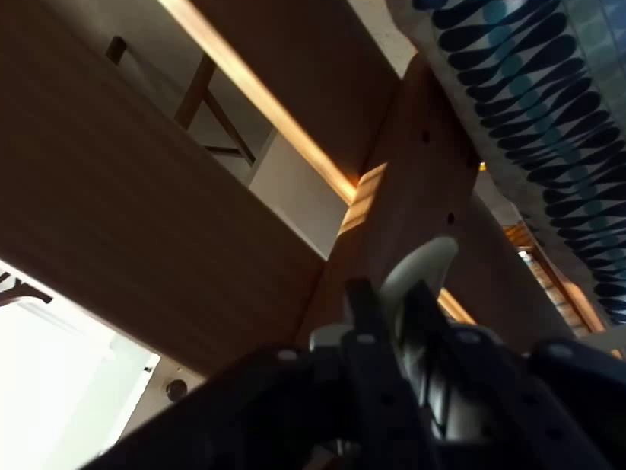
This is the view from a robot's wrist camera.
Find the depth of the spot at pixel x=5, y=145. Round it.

It's about 29 cm away.

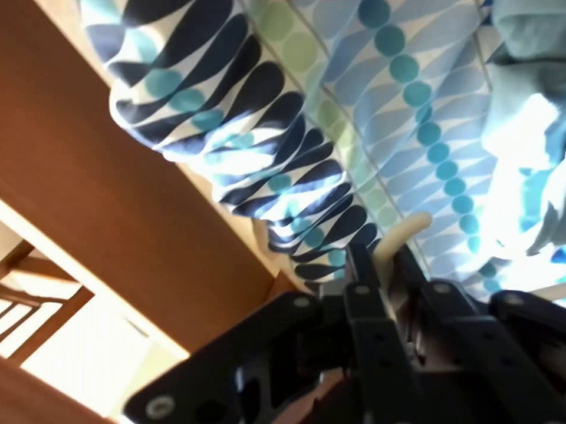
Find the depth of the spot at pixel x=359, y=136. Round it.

It's about 30 cm away.

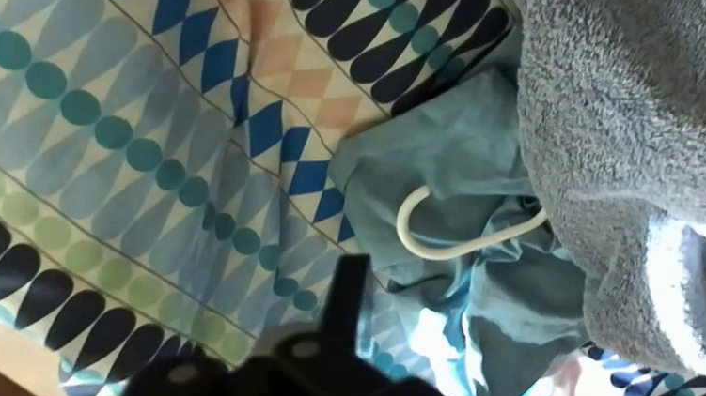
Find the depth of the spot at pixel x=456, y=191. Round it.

It's about 44 cm away.

